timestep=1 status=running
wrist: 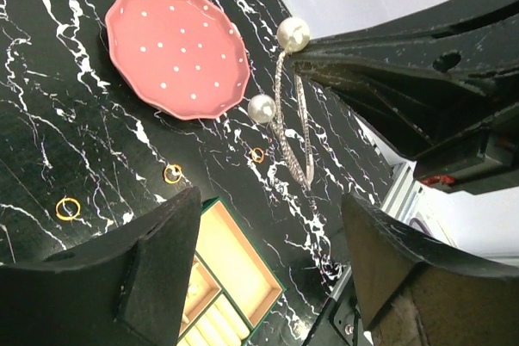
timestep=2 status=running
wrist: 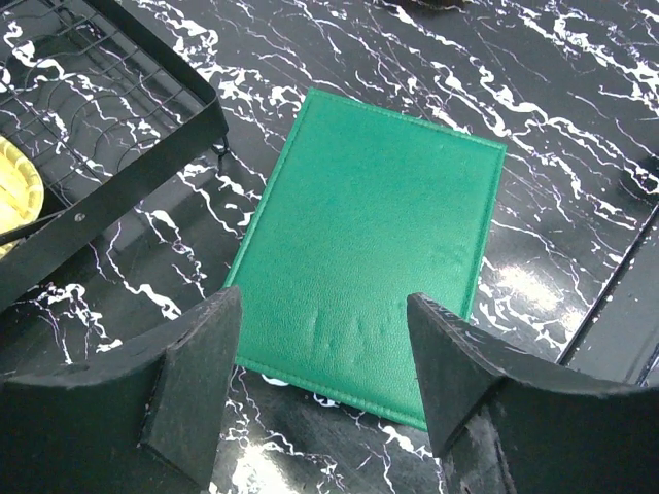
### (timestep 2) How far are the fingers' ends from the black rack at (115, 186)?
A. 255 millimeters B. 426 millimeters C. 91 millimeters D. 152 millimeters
A

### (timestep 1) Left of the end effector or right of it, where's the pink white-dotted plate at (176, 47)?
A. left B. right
A

